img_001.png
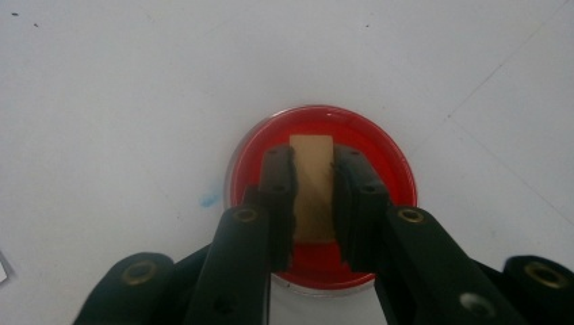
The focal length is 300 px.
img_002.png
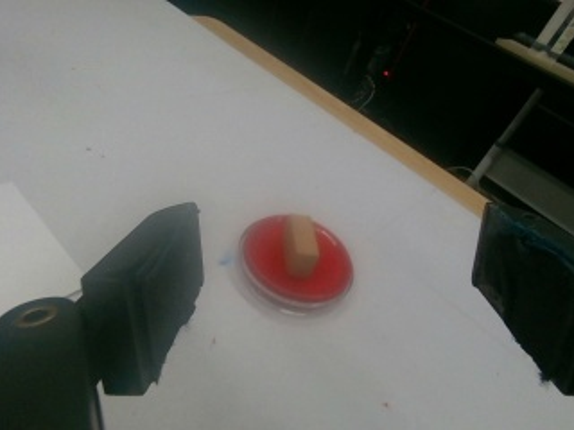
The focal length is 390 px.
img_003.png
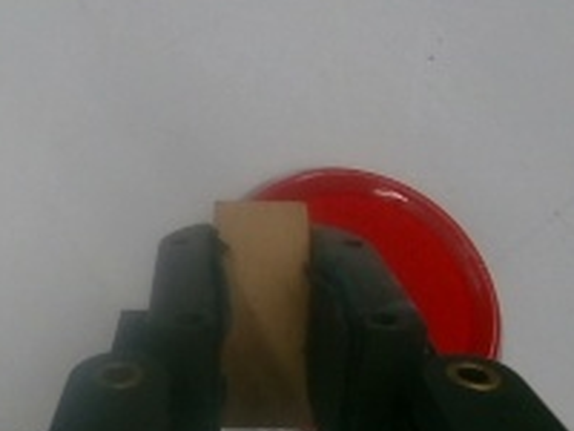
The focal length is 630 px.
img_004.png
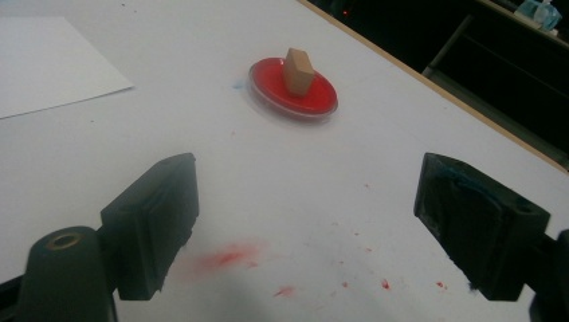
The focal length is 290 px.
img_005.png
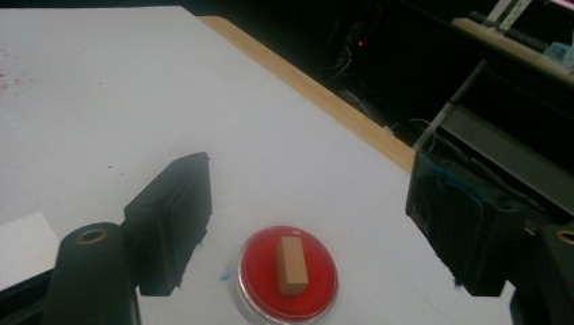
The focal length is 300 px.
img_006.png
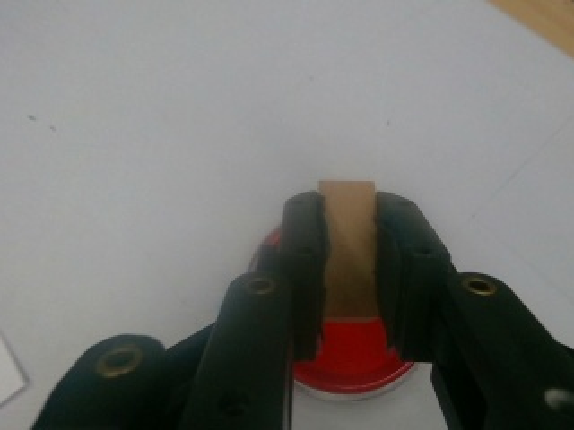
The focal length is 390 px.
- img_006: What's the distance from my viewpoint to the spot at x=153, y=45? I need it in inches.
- Looks like 9.3 in.
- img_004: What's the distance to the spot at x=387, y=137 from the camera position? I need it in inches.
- That's 10.6 in.
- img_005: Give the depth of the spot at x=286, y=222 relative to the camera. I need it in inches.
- Its depth is about 10.8 in.
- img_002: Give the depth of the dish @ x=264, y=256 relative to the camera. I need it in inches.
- Close to 10.0 in.
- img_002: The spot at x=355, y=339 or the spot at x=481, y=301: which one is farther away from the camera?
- The spot at x=481, y=301, I'd say.
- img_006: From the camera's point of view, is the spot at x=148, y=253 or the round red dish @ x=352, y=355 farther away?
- The spot at x=148, y=253 lies farther out.
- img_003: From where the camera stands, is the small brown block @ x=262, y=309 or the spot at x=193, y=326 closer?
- The spot at x=193, y=326, I think.
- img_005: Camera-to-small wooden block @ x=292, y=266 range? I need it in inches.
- 8.0 in, roughly.
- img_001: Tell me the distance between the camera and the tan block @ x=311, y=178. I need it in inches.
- I'd say 3.9 in.
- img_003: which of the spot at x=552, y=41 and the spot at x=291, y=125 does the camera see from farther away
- The more distant is the spot at x=552, y=41.
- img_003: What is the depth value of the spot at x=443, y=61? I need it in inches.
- It's 9.2 in away.
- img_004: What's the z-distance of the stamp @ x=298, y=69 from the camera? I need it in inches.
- It's about 8.6 in away.
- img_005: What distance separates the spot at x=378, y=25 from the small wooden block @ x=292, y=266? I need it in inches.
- roughly 74.5 in
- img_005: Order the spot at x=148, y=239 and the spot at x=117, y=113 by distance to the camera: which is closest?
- The spot at x=148, y=239 is nearer.
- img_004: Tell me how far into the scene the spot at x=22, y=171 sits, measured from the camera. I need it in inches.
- It's 5.2 in away.
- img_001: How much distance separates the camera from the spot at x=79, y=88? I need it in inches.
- Close to 5.5 in.
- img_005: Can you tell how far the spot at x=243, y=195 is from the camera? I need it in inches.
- It's roughly 11.1 in from the lens.
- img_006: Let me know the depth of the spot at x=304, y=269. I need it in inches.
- I'd estimate 3.1 in.
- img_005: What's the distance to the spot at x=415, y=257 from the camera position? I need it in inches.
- Its depth is about 11.4 in.
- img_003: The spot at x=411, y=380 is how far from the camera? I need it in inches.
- It's roughly 3.0 in from the lens.
